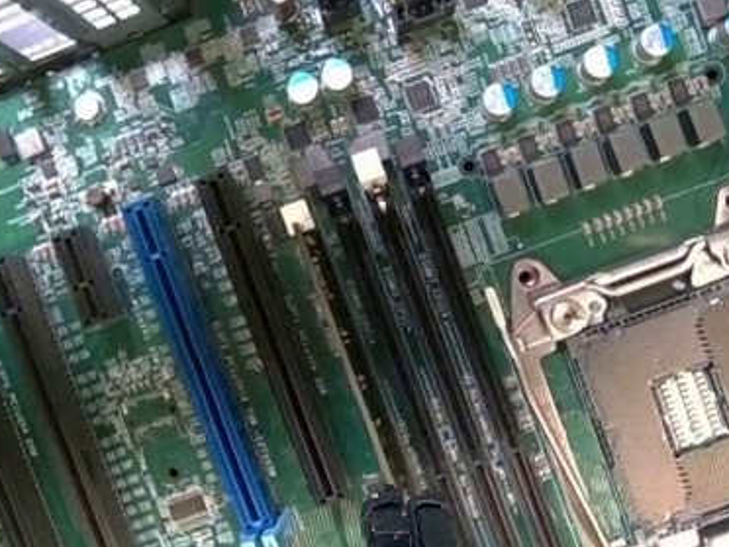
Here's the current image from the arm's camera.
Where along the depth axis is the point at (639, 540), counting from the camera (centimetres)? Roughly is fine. Approximately 20 centimetres.
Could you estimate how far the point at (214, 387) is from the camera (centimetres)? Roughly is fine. Approximately 19 centimetres.
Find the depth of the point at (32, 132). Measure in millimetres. Approximately 204 millimetres.
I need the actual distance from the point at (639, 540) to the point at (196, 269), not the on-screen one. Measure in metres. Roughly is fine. Approximately 0.14 metres.
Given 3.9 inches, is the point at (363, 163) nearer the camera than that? No.
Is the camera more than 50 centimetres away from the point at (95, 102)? No.
